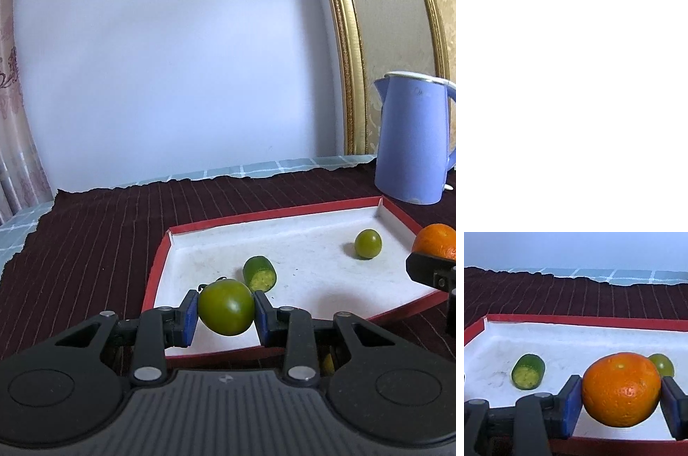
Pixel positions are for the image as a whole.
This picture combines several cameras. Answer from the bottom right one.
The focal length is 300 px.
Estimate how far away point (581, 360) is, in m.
0.356
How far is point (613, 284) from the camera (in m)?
0.612
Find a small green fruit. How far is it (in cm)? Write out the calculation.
Position in the image: (666, 363)
Edge pixels: (655, 353), (671, 377)
Size in pixels = sqrt((671 - 655)^2 + (377 - 353)^2) = 29 px
Physical size ≈ 2.9 cm
Distance from the camera = focal length * physical size / size in pixels = 300 * 2.9 / 29 = 30.0 cm
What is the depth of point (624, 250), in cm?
93.9
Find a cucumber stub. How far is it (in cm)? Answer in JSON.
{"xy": [528, 372], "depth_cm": 29.7}
